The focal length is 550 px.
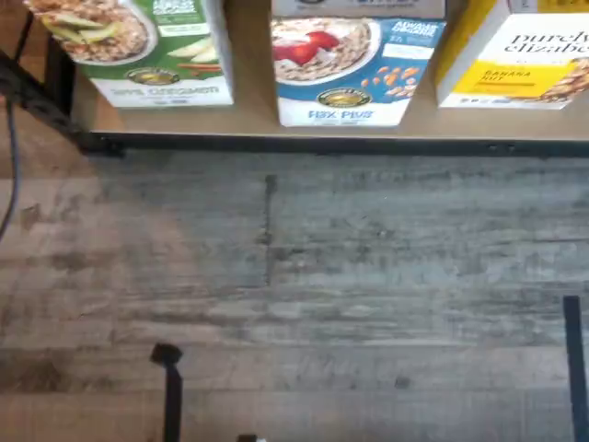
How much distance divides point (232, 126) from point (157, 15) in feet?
0.613

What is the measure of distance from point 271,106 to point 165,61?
0.141m

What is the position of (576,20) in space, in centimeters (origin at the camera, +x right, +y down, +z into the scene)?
(19.7, -15.1, 40.0)

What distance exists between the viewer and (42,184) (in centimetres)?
66.4

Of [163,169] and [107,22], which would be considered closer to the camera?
[107,22]

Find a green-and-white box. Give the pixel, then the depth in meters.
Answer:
(151, 51), 0.459 meters

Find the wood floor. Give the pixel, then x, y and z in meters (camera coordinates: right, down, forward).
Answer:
[304,275], at (0.002, 0.052, 0.646)

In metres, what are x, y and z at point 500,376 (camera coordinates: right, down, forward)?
(0.224, 0.164, 0.632)

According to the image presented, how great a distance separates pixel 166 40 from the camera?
44.3cm

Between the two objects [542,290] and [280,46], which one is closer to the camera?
[280,46]

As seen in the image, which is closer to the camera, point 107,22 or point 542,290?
point 107,22

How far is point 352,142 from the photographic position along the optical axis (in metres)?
0.609

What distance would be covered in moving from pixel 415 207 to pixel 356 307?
5.36 inches

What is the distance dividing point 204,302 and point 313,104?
26.8 centimetres

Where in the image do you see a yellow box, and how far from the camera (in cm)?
(515, 60), 46.3 cm

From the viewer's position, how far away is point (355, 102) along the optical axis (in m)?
0.513

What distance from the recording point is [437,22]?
0.388 metres

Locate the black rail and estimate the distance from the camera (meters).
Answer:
(322,145), 0.625 meters

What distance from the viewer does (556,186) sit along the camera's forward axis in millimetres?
657

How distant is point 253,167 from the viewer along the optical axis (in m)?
0.661

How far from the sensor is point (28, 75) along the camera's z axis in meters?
0.480

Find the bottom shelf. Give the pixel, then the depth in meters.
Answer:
(248, 106), 0.588 meters
